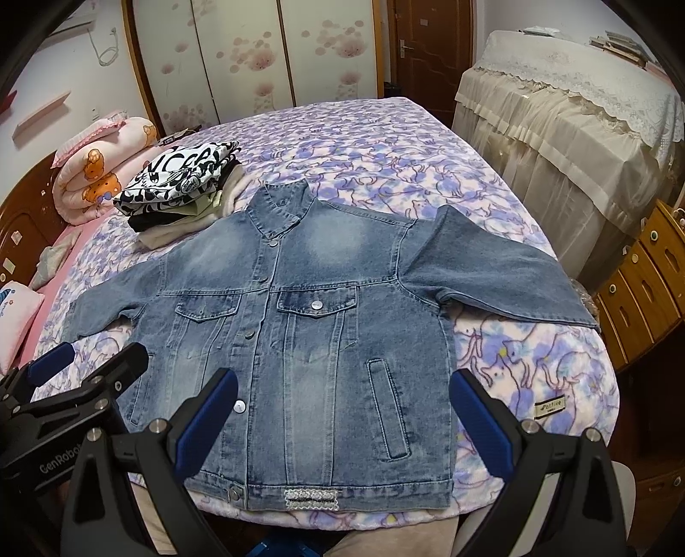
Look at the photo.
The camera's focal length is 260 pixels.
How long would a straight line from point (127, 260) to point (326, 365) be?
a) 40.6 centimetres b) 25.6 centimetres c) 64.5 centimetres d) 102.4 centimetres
c
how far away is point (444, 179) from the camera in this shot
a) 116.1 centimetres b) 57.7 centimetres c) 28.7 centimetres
b
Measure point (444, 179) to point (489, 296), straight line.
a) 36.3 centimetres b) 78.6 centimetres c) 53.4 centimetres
a
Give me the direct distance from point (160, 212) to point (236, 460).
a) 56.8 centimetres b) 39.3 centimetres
a
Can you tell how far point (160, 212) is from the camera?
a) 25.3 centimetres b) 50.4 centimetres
b
